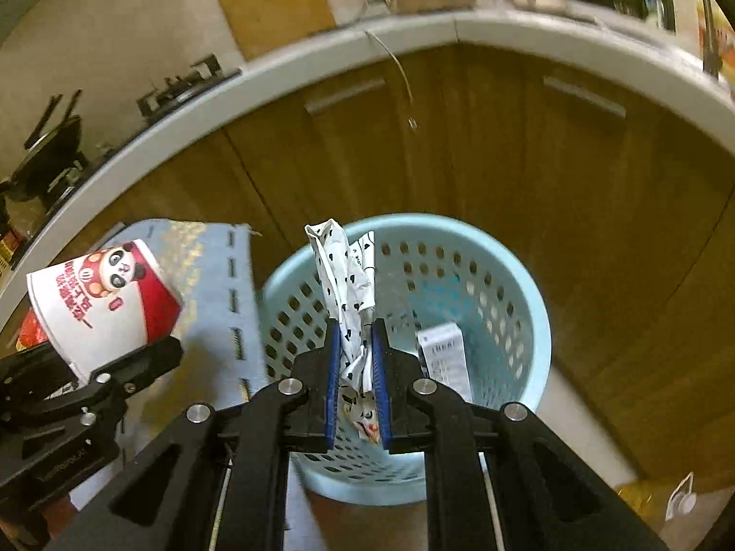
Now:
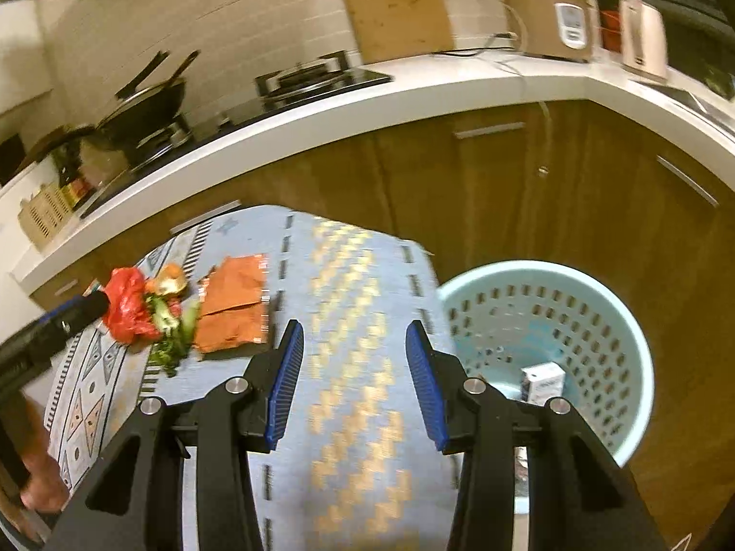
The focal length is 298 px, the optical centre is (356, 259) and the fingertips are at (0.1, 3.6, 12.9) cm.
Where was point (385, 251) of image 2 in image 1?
[214, 240]
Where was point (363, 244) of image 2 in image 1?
[197, 238]
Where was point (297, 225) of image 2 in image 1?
[155, 234]
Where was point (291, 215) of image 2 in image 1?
[154, 225]
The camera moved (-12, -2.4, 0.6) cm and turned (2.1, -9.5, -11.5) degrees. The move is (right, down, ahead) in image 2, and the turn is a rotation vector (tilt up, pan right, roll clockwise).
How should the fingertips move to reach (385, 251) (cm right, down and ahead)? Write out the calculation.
Match in image 1: (214, 240)
Lens distortion: too large to triangulate
Depth ≈ 29.2 cm
Right of the camera = (x − centre x) × depth / focal length = (385 − 356) × 29.2 / 298 = 2.8 cm
Down from the camera = (y − centre y) × depth / focal length = (251 − 259) × 29.2 / 298 = -0.8 cm
Offset = (right, down, depth) − fingertips = (2.8, -0.8, 29.2) − (0.1, 3.6, 12.9) = (2.7, -4.4, 16.3) cm
Is that point where the fingertips would close? no
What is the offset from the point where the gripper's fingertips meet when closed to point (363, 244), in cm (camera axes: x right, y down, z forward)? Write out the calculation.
Match in image 1: (197, 238)
Lens distortion: too large to triangulate
Depth ≈ 30.2 cm
Right of the camera = (x − centre x) × depth / focal length = (363 − 356) × 30.2 / 298 = 0.7 cm
Down from the camera = (y − centre y) × depth / focal length = (244 − 259) × 30.2 / 298 = -1.5 cm
Offset = (right, down, depth) − fingertips = (0.7, -1.5, 30.2) − (0.1, 3.6, 12.9) = (0.6, -5.1, 17.3) cm
Is that point where the fingertips would close? no
